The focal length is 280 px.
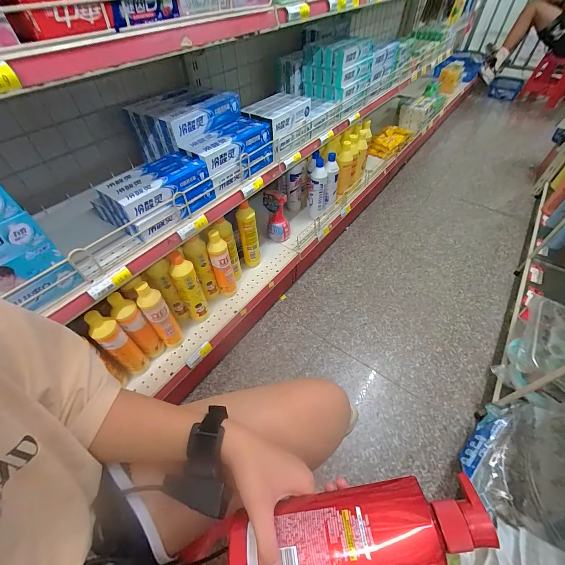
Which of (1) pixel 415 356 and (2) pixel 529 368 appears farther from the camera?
(1) pixel 415 356

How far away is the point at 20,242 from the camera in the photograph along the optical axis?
1.363 ft

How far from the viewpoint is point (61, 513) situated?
0.258 metres

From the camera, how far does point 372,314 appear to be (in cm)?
106.7

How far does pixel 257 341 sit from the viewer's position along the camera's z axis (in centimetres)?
99.4

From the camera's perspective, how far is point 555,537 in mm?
514

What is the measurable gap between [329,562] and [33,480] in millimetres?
265

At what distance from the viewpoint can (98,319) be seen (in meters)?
0.568

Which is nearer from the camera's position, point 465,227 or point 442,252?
point 442,252

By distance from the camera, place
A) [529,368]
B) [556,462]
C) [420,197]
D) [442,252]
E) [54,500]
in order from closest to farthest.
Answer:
[54,500], [556,462], [529,368], [442,252], [420,197]

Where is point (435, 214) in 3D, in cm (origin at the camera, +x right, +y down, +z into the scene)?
(82.5, -36.7, 150.0)

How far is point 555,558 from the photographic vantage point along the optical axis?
44.5 cm

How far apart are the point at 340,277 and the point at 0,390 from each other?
1083 millimetres

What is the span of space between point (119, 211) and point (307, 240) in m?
0.651

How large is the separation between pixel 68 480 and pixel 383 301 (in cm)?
104.3

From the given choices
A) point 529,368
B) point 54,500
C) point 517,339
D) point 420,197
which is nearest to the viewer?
point 54,500

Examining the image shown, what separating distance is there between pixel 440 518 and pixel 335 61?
3.771ft

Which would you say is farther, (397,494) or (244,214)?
(244,214)

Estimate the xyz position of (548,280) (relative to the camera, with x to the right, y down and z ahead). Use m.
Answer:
(1.034, -0.007, 1.085)

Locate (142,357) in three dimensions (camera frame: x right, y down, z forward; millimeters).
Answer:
(-352, 189, 702)

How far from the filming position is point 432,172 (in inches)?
71.02

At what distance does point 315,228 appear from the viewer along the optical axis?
1.098 m

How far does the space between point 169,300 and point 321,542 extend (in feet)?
2.085
